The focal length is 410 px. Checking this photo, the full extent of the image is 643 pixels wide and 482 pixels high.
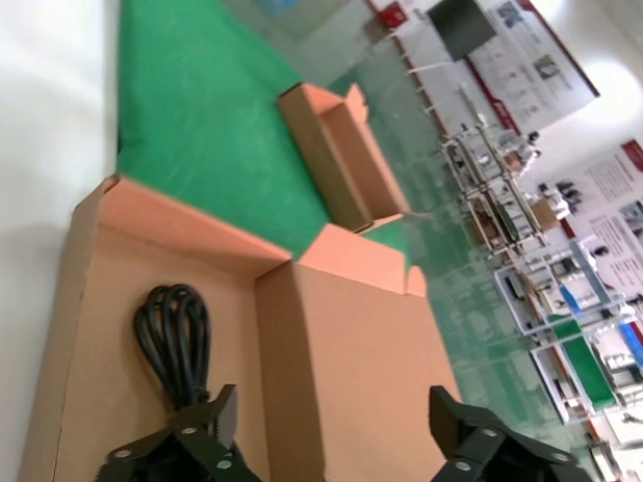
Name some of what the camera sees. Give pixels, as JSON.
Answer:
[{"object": "cord", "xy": [174, 344]}]

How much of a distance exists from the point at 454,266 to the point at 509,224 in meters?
1.921

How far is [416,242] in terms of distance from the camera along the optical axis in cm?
308.4

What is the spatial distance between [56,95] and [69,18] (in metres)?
0.102

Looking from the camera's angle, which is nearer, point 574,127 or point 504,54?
point 574,127

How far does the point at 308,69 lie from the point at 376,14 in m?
3.783

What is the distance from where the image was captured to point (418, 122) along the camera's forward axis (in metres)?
5.379

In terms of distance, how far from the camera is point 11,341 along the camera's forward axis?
0.723ft

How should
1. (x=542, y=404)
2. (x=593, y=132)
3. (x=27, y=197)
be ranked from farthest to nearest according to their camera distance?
(x=593, y=132) > (x=542, y=404) > (x=27, y=197)

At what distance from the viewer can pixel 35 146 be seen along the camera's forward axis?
283 mm

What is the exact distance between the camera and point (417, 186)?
3.885 metres

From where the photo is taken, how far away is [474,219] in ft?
16.978

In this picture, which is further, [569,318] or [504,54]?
[504,54]

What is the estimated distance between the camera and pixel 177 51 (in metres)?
0.482

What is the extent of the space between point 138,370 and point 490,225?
5.441 m

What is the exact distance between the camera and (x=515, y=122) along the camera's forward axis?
18.501 feet

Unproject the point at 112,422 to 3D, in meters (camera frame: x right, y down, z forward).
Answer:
(-0.125, 0.109, 0.241)

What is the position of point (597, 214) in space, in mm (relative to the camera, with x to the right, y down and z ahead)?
(3380, -326, 4933)
